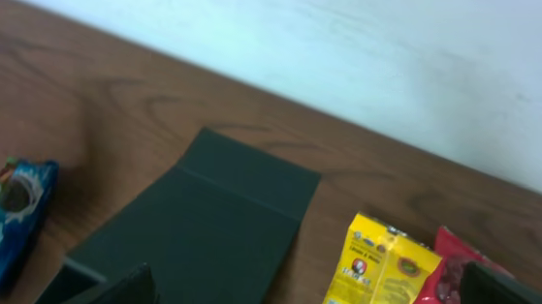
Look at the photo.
### Report fingertip-to-yellow packet range.
30.9 cm.

